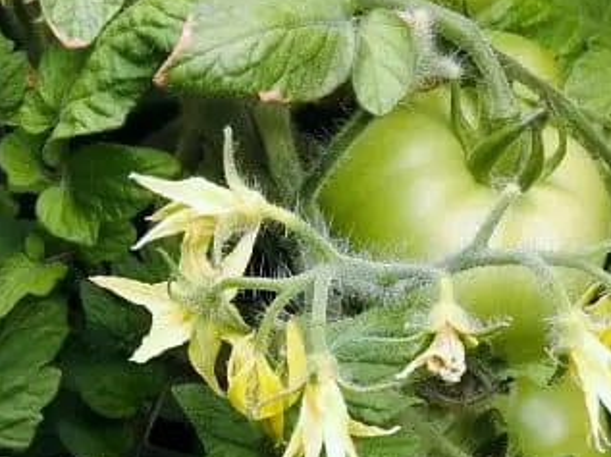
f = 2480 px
For a 1 inch opening, is the green tomato at pixel <451, 205> narrow enough? True or false?
Answer:
false
Find the depth of the green tomato at pixel <451, 205>. (Unit: inches) Leave out the unit.
Answer:
22.0
What is the depth value of the tomato blossom at pixel <320, 421>, in inches? Leave out the unit.
Answer:
19.9
